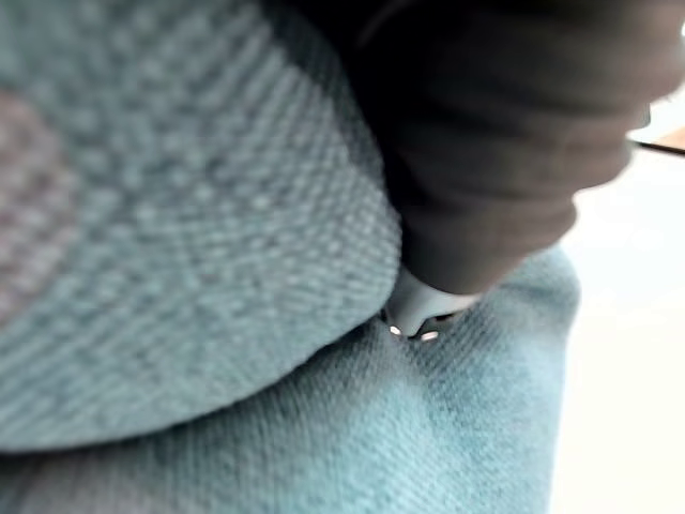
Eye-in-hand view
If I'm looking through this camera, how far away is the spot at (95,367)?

about 4.8 cm

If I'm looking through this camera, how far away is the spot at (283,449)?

about 6.6 cm

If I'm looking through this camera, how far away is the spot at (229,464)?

about 6.1 cm

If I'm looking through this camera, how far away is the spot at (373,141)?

about 6.2 cm

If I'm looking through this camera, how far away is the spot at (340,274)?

about 6.4 cm

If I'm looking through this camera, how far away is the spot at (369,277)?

about 7.0 cm

